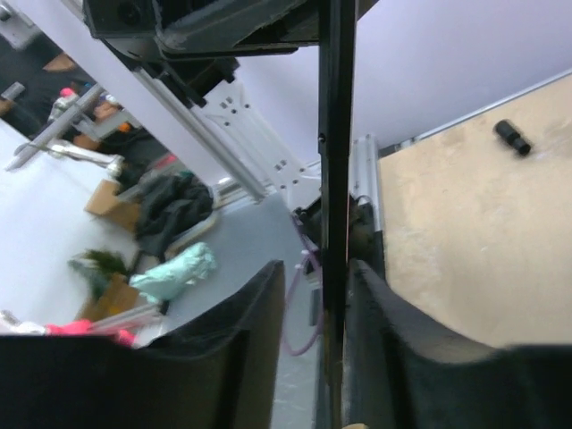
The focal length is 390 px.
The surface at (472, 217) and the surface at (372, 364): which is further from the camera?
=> The surface at (472, 217) is deeper.
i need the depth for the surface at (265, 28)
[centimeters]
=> Its depth is about 11.9 cm.
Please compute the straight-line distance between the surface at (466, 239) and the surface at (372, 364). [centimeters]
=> I'd say 51.5 cm.
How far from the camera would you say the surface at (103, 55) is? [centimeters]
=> About 92.4 cm from the camera.
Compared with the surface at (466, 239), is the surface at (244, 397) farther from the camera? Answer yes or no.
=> no
